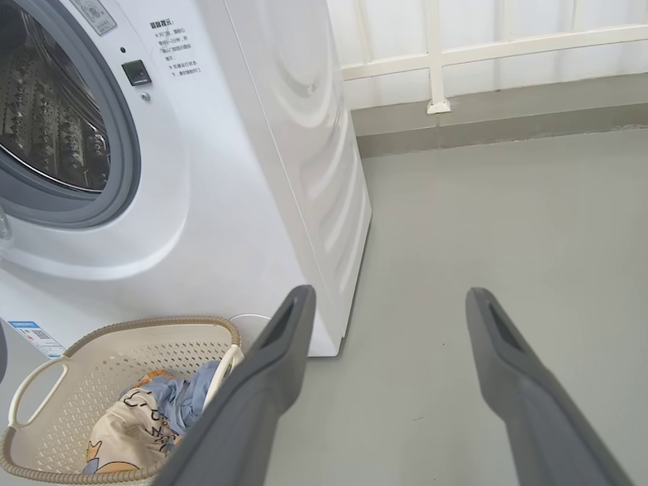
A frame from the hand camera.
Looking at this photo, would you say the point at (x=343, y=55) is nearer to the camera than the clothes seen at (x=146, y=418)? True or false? false
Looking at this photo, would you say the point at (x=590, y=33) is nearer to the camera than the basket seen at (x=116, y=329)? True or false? false
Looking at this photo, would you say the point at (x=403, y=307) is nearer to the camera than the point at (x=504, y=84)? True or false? true
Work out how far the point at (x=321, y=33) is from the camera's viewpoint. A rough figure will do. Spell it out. fifty-nine centimetres
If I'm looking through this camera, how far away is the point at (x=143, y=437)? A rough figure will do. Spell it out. fifty-five centimetres
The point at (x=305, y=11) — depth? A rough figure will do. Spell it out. fifty-three centimetres
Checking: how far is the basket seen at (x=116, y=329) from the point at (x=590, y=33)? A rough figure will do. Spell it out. one hundred twenty-four centimetres
